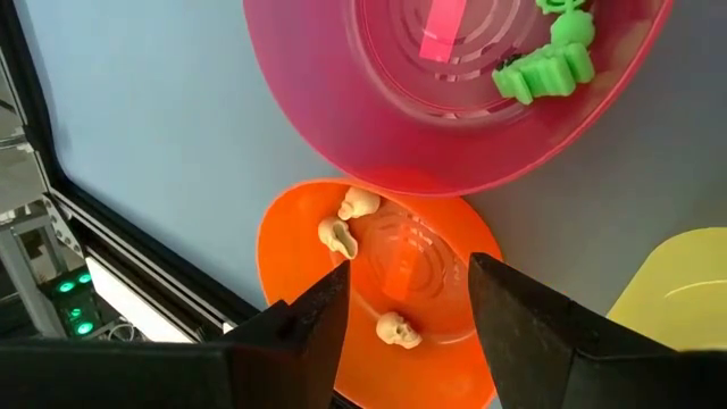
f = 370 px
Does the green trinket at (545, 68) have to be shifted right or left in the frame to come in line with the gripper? Left
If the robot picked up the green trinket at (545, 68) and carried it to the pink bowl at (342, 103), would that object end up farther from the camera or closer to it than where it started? Farther
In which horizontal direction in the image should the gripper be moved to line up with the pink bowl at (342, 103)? Left
